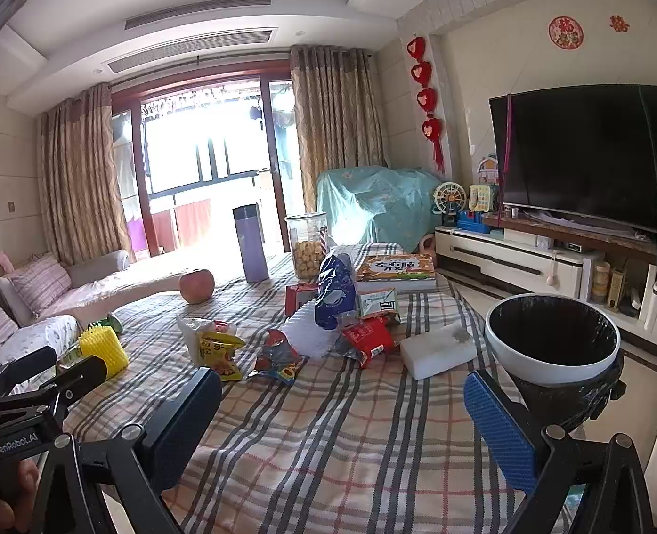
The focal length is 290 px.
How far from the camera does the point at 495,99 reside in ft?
4.467

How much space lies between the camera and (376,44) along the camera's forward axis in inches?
93.73

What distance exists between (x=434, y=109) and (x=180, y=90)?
8.030ft

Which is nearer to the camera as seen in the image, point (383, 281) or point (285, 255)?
point (383, 281)

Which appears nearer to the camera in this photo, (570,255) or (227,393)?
(227,393)

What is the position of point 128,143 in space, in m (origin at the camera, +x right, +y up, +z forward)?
(-2.050, 1.298, 2.248)

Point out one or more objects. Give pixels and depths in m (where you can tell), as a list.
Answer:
- black liner [551, 340]: 0.347 m
- yellow wrapper [219, 349]: 0.339 m
- white foam block [439, 349]: 0.288 m
- book [395, 266]: 0.604 m
- yellow foam net [101, 347]
- blue bag [332, 292]: 0.332 m

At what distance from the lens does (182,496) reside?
0.552ft

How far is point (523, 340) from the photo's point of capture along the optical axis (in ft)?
1.218

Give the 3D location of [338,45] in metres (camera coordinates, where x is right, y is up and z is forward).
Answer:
(0.072, 2.328, 2.381)

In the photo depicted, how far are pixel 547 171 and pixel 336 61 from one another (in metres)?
2.311

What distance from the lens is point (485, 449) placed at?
0.178 metres

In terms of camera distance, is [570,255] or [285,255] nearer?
[285,255]

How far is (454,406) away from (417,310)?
0.203 meters

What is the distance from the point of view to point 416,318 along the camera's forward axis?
0.406 metres

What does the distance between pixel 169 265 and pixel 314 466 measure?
6.066 feet

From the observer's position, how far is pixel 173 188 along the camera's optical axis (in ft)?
11.627

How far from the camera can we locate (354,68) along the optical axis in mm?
2534
